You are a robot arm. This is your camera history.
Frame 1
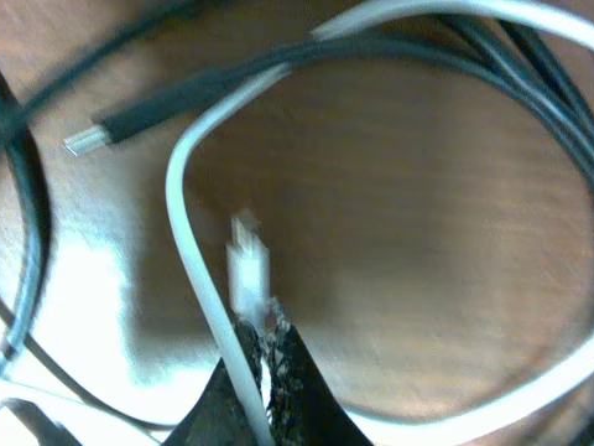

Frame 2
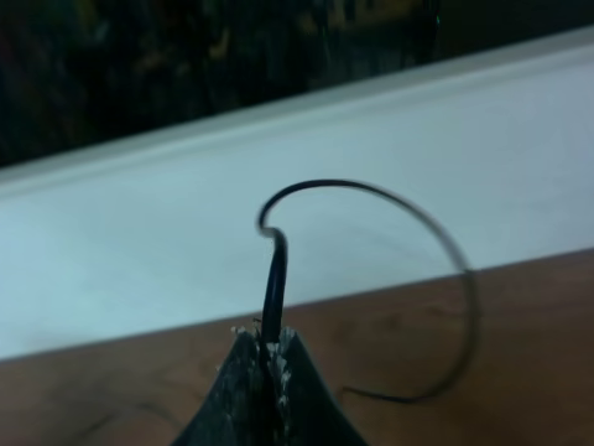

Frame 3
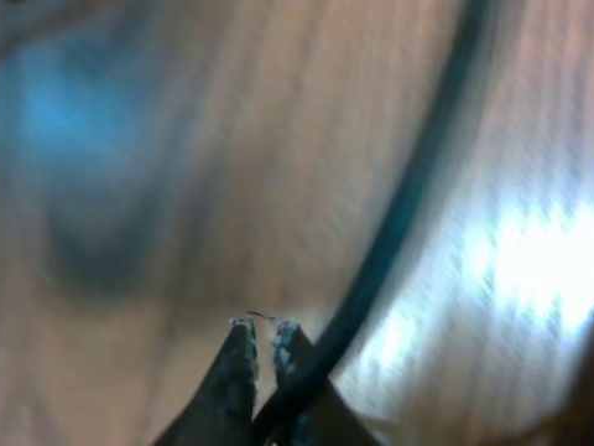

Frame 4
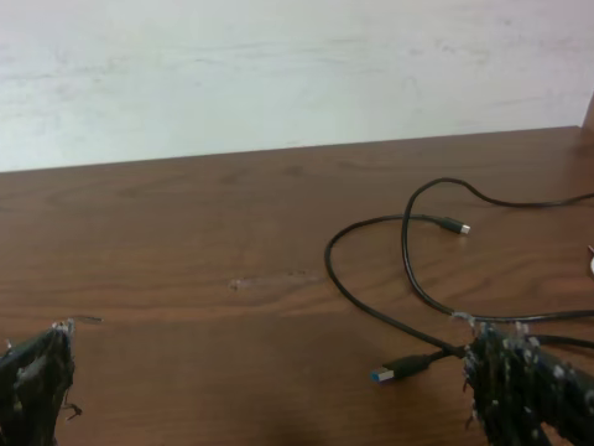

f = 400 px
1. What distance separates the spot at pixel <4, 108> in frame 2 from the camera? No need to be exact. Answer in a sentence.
I'd estimate 588 millimetres.
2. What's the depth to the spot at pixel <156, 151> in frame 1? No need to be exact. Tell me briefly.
Estimated at 96 millimetres.
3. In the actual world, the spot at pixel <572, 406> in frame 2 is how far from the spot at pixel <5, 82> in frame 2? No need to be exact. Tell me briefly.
Around 933 millimetres, point to point.
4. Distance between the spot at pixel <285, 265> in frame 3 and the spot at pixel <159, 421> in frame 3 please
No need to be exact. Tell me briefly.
About 79 millimetres.
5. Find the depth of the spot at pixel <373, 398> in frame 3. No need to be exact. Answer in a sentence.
It's 142 millimetres away.
